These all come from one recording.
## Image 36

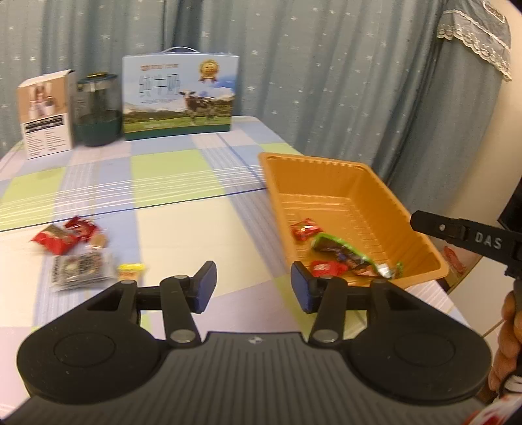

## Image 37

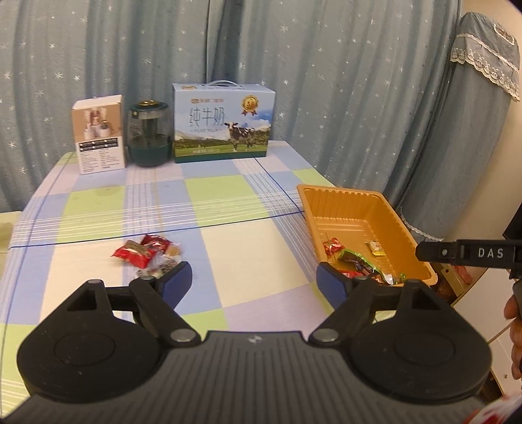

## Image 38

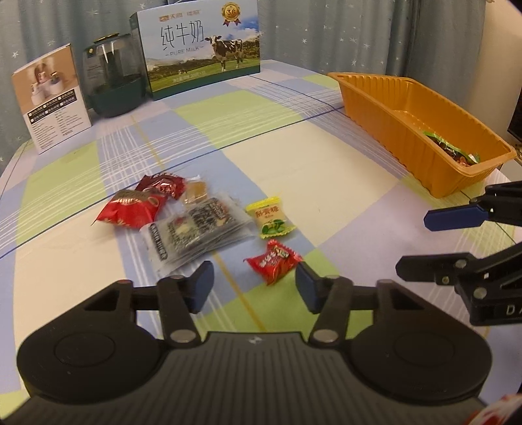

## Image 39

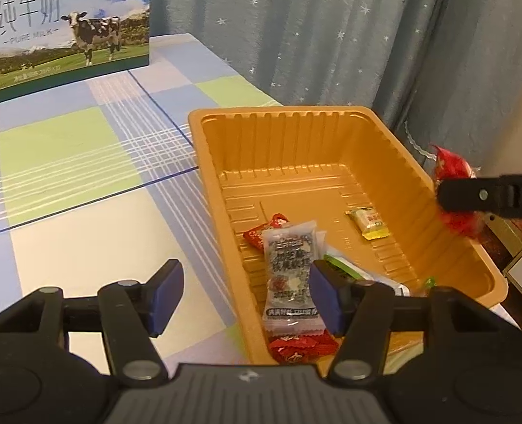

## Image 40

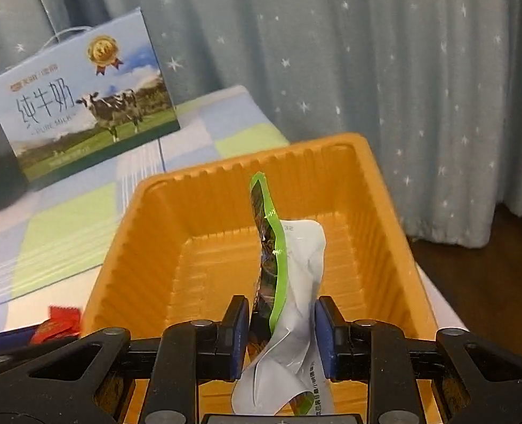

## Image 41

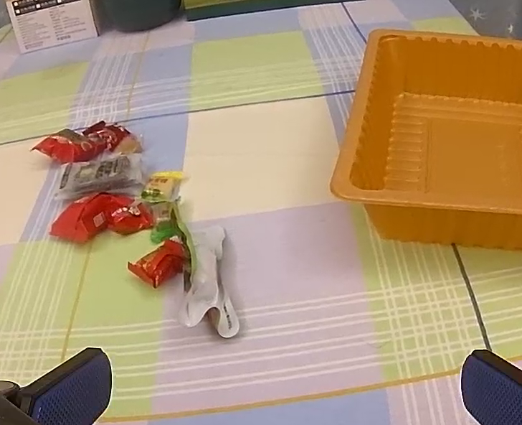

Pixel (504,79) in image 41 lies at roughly 0.51 m from the camera.
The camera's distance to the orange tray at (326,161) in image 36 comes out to 0.41 m.
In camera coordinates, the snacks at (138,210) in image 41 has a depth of 0.44 m.
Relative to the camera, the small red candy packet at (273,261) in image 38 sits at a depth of 0.16 m.
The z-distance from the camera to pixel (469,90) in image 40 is 0.91 m.
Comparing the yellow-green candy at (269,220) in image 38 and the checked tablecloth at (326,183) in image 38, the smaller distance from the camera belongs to the yellow-green candy.
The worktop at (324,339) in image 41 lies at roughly 0.34 m from the camera.
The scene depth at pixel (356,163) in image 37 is 1.21 m.
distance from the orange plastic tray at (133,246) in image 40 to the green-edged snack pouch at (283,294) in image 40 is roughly 0.21 m
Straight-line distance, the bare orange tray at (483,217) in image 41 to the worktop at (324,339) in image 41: 0.13 m.
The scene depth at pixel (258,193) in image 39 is 0.37 m.
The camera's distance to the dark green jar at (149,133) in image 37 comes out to 0.55 m.
